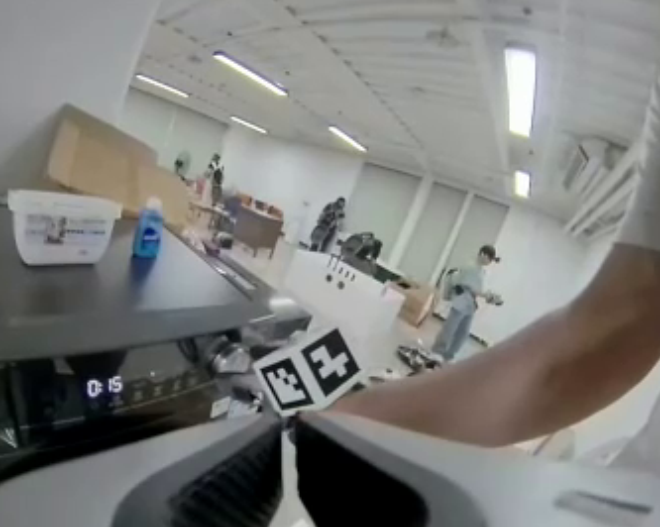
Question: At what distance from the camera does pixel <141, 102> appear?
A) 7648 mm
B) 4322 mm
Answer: B

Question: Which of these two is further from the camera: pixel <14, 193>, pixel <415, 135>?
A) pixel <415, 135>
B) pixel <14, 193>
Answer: A

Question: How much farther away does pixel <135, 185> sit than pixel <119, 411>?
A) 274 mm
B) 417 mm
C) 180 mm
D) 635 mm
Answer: D

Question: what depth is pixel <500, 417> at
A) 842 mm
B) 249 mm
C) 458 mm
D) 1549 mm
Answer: B

